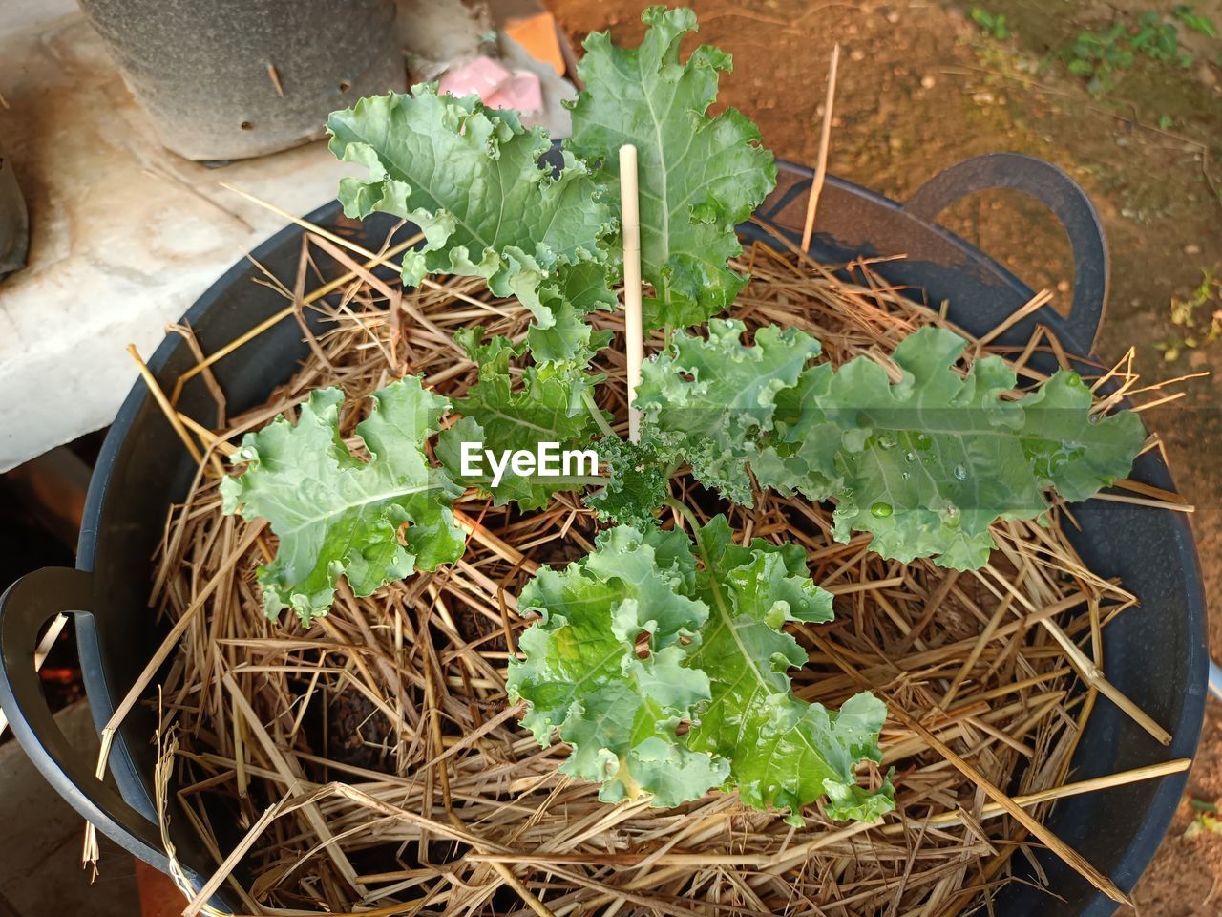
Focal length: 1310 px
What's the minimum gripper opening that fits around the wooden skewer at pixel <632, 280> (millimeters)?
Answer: 6 mm
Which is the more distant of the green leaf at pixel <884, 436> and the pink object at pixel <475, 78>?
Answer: the pink object
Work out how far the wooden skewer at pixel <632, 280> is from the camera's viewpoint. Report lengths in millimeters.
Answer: 533 mm
